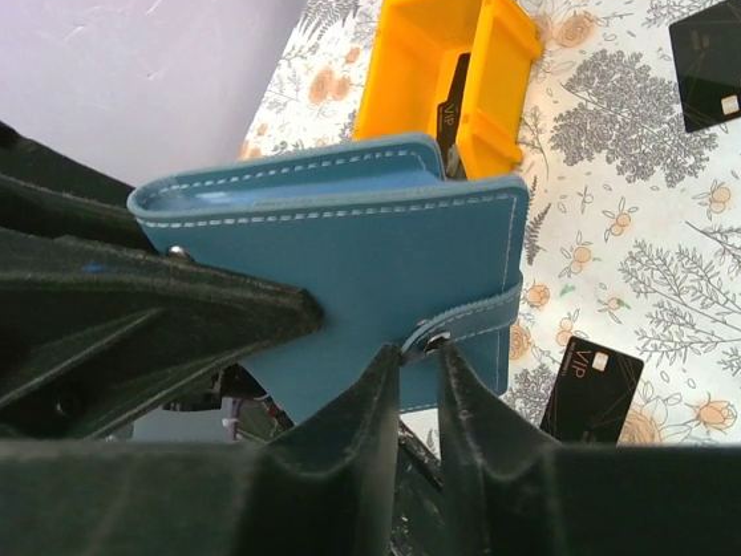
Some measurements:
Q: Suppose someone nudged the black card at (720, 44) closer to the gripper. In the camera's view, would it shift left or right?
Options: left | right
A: left
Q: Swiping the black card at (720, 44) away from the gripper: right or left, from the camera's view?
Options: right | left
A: right
